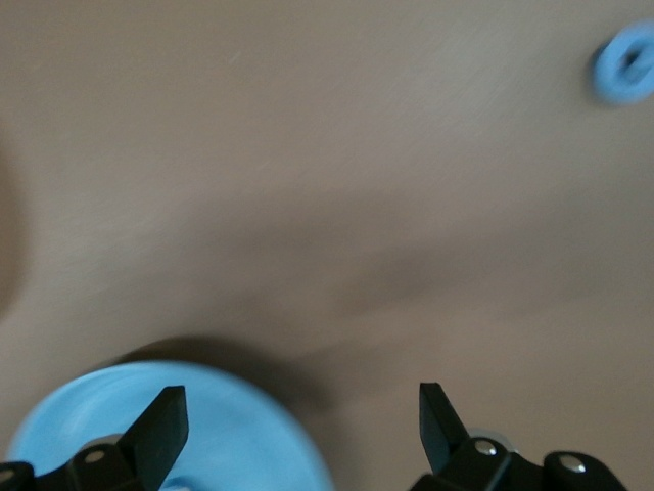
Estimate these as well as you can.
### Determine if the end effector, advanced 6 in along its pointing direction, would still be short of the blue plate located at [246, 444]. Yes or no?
No.

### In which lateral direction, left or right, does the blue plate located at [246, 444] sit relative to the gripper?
Left.

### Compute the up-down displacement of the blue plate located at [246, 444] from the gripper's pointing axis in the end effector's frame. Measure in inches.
Down by 2.8 in.

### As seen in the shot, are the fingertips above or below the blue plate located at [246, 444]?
Above.

